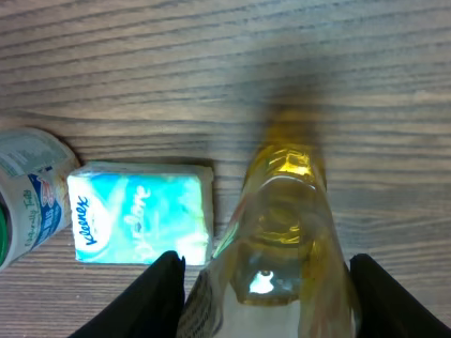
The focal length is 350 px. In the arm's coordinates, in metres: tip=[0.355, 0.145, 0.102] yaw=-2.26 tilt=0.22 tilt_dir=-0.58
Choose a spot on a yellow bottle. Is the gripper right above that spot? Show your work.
Yellow bottle: pixel (272, 291)
Where the gripper would land: (276, 271)
Gap right in the picture ~ 0.000 m
Gap up in the picture ~ 0.000 m
Picture right, in the arm's axes = (cos(yaw), sin(yaw)) = (cos(-2.26), sin(-2.26)) = (-0.636, -0.772)
Picture up, in the arm's axes = (-sin(yaw), cos(yaw)) = (0.772, -0.636)
Move = gap right * picture right + gap up * picture up = 0.000 * (-0.636, -0.772) + 0.000 * (0.772, -0.636) = (0.000, 0.000) m
Target = tip + move = (0.355, 0.145) + (0.000, 0.000) = (0.355, 0.145) m
Length of the move = sqrt(0.000**2 + 0.000**2) = 0.000 m
Lined up (within 0.02 m)? 0.000 < 0.02, so yes
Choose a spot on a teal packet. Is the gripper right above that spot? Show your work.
Teal packet: pixel (141, 203)
Where the gripper would land: (276, 271)
Gap right in the picture ~ -0.072 m
Gap up in the picture ~ -0.015 m (as if seen from straight overhead; perspective puts the point's pixel above the landing spot)
Picture right, in the arm's axes = (cos(yaw), sin(yaw)) = (cos(-2.26), sin(-2.26)) = (-0.636, -0.772)
Picture up, in the arm's axes = (-sin(yaw), cos(yaw)) = (0.772, -0.636)
Move = gap right * picture right + gap up * picture up = -0.072 * (-0.636, -0.772) + (-0.015) * (0.772, -0.636) = (0.034, 0.065) m
Target = tip + move = (0.355, 0.145) + (0.034, 0.065) = (0.389, 0.210) m
Length of the move = sqrt(0.034**2 + 0.065**2) = 0.073 m
Lined up (within 0.02 m)? 0.073 >= 0.02, so no
